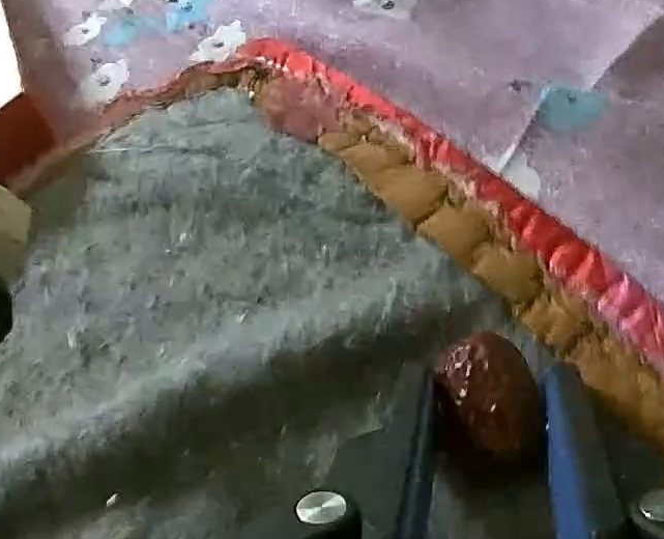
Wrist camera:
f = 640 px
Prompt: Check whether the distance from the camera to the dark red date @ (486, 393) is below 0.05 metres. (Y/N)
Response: N.

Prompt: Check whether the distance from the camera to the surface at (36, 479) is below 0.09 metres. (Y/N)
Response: N.

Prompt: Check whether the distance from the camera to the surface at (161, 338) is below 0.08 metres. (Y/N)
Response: N.

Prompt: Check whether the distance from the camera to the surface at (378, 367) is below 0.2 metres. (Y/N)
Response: Y.

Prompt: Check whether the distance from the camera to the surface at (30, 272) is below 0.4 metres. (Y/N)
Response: Y.

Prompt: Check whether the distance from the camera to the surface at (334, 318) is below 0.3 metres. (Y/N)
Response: Y.

